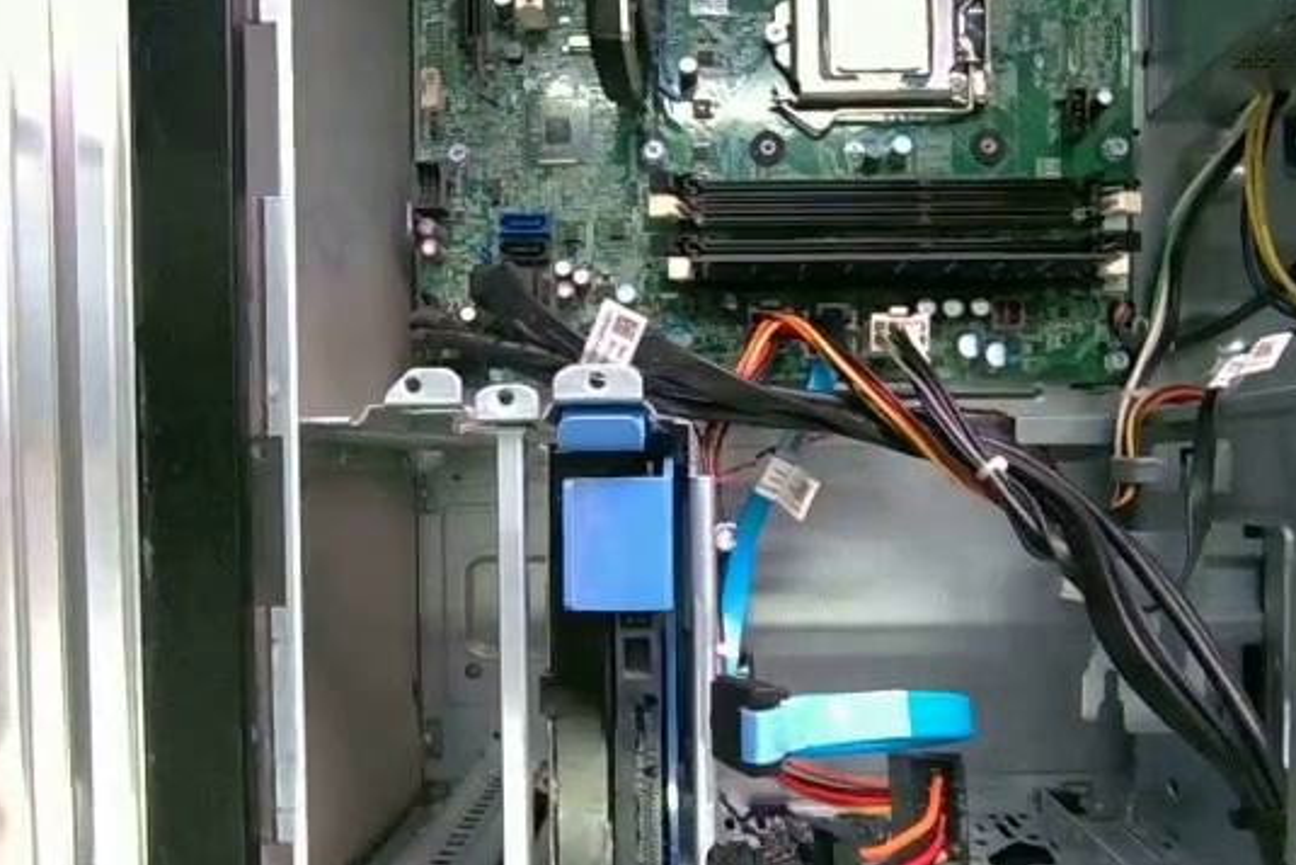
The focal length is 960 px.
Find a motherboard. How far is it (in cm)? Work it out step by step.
Pixel: (856, 122)
Opposite edges: (415, 150), (1134, 150)
Size in the image = 1134 - 415 = 719 px
Physical size ≈ 24.4 cm
Depth = focal length * physical size / size in the image = 960 * 24.4 / 719 = 32.6 cm
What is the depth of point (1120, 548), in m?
0.257
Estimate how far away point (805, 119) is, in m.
0.324
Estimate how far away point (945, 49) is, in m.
0.320
